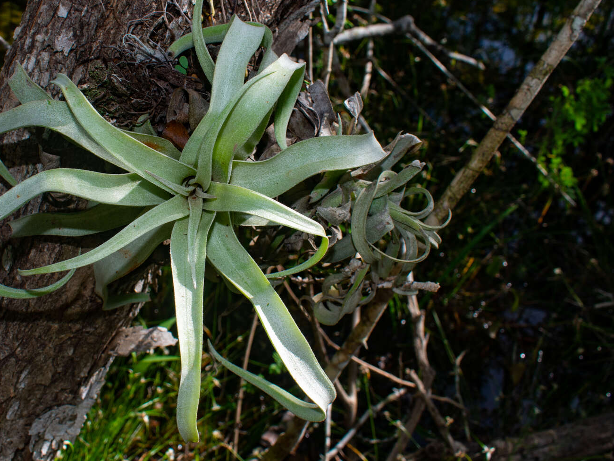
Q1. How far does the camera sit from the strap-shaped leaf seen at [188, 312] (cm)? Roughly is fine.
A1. 50 cm.

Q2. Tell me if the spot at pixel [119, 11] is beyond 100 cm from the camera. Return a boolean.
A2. False

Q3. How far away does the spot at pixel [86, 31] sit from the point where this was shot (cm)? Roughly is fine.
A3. 56 cm.

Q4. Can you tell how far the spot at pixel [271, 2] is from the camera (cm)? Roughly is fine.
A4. 62 cm.

